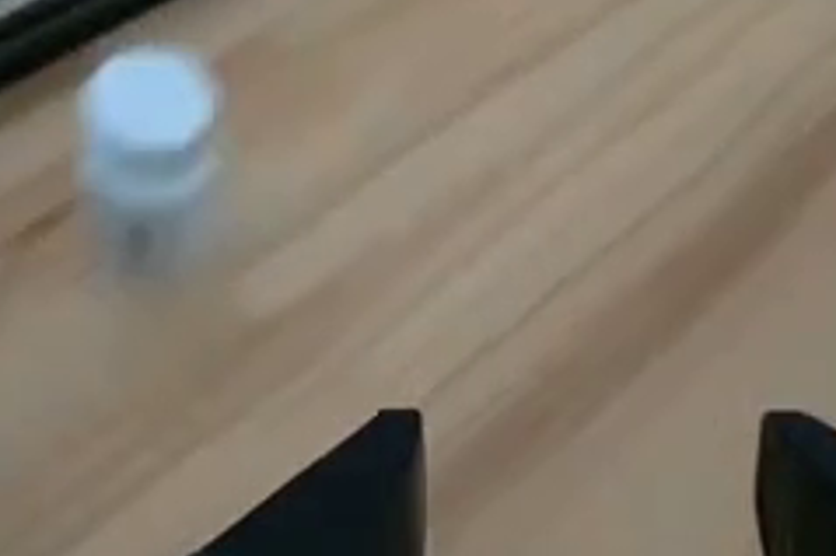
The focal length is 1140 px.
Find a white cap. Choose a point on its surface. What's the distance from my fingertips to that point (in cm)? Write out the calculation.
Where the fingertips would meet: pixel (602, 470), depth ≈ 11.0 cm
White cap: pixel (152, 89), depth ≈ 39.6 cm
Ahead = object depth − fingertip depth = 39.6 − 11.0 = 28.6 cm
Right of the fingertips ≈ -13.1 cm
Down from the fingertips ≈ -8.3 cm
Total distance = √(ahead² + right² + down²) = √(28.6² + (-13.1)² + (-8.3)²) = 32.5 cm
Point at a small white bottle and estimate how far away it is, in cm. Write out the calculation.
Position in the image: (152, 162)
Opposite edges: (78, 160), (222, 160)
Apparent size = 222 − 78 = 144 px
True size ≈ 5.0 cm
Depth = focal length × true size ÷ apparent size = 1140 × 5.0 ÷ 144 = 39.6 cm
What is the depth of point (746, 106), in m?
0.590
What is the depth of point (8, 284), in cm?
44.9
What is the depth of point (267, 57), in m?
0.531
